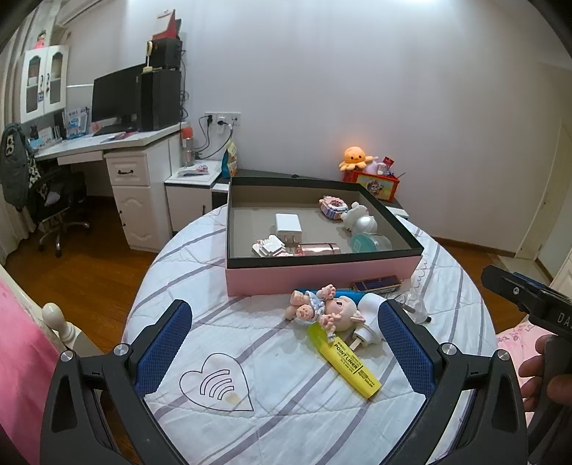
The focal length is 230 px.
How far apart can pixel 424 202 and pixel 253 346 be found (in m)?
1.823

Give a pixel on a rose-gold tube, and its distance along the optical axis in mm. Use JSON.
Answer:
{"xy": [319, 248], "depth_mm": 281}

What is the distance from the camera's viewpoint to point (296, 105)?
4.124 ft

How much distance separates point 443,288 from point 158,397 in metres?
0.420

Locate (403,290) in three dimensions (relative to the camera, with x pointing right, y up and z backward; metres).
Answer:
(0.176, -0.086, -0.297)

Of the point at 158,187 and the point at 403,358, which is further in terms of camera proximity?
the point at 158,187

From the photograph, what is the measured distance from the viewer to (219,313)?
23.3 cm

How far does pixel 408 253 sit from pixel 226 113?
1.397 metres

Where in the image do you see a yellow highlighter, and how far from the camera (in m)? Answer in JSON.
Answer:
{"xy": [347, 360], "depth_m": 0.192}

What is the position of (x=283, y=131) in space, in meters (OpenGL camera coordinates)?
(-0.012, 0.653, -1.355)

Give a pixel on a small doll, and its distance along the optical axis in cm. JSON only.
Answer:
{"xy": [325, 312], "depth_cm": 22.6}

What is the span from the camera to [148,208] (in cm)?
108.8

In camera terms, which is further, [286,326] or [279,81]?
[279,81]

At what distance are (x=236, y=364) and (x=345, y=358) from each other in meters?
0.107

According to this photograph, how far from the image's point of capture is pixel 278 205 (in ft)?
1.475

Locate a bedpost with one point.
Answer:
[57, 321]

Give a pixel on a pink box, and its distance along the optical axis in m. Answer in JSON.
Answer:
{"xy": [321, 275], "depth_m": 0.270}

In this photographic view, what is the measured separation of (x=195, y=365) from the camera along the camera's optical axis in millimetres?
177

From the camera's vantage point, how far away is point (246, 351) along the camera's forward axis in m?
0.201

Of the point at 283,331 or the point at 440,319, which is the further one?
the point at 440,319

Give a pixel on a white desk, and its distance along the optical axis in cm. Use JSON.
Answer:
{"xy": [116, 149], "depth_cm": 88.3}

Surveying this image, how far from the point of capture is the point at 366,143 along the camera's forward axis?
1372 millimetres

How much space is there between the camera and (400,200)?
157.8 cm
